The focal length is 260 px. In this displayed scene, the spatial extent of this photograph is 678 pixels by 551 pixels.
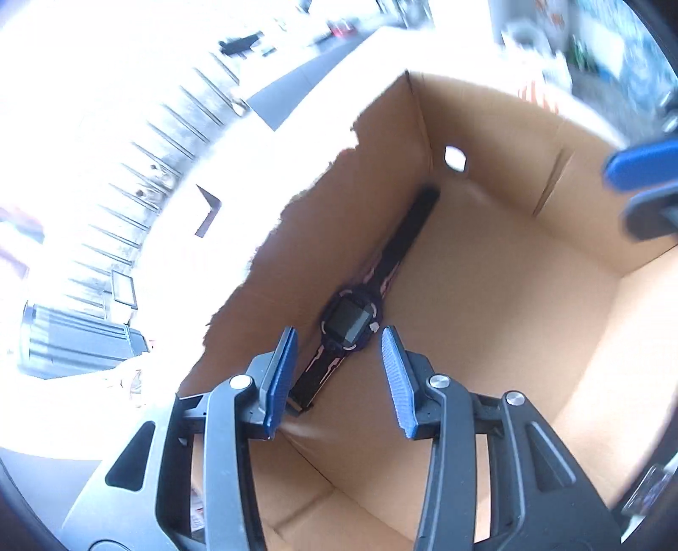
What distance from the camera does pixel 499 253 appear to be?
0.686 feet

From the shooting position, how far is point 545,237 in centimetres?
18.9

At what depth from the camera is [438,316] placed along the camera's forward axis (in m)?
0.221

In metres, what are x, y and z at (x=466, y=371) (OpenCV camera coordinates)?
(0.112, 0.085, 0.198)

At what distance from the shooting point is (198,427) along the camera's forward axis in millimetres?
61

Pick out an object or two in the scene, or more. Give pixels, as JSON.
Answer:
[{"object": "box", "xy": [530, 276]}, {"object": "black strap watch", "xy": [350, 320]}]

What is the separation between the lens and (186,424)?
0.060m

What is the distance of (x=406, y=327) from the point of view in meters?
0.231

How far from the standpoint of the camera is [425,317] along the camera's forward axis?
22.6cm

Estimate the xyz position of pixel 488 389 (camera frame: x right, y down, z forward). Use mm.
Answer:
(132, 102, 186)

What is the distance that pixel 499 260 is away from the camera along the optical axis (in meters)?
0.208
